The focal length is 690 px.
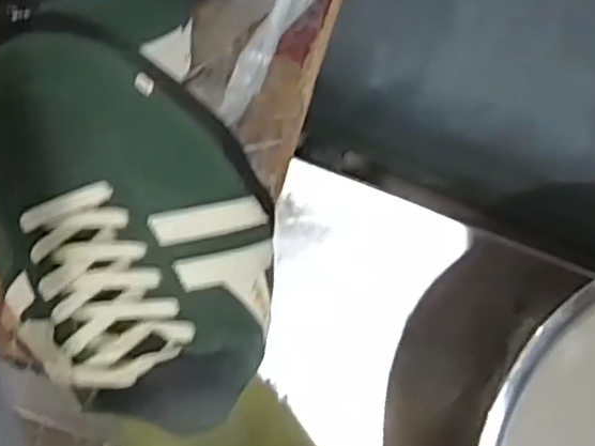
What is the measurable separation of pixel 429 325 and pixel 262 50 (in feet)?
0.86

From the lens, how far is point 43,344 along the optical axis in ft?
1.14

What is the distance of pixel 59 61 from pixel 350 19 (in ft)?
0.91

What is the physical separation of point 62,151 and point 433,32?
0.34m

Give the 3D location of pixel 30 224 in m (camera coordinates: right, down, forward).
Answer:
(-0.138, 0.001, 0.341)

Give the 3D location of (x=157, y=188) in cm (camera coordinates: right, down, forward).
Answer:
(-7.3, -1.8, 35.4)

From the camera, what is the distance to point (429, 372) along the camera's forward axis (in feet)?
1.78

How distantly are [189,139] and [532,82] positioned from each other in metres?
0.34

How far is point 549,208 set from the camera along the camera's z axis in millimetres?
592

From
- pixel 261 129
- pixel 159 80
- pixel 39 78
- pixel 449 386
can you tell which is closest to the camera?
pixel 39 78

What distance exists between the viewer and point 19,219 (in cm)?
34.0

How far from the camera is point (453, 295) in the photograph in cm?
54.6

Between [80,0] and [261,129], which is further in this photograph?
[261,129]

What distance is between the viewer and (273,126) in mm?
489

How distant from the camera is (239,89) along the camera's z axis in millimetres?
396

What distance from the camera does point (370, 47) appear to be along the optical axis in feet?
1.80

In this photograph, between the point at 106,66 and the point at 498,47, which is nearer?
the point at 106,66

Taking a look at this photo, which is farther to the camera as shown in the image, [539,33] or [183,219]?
[539,33]

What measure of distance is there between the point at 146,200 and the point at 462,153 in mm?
309

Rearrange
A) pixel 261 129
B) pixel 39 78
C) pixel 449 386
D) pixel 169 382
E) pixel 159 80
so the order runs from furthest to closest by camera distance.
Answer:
pixel 449 386 > pixel 261 129 > pixel 169 382 > pixel 159 80 > pixel 39 78

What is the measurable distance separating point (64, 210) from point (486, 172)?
36.1 centimetres

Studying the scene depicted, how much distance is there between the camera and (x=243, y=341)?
38.7 centimetres

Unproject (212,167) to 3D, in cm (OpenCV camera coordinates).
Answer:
(-4.7, -3.0, 37.2)
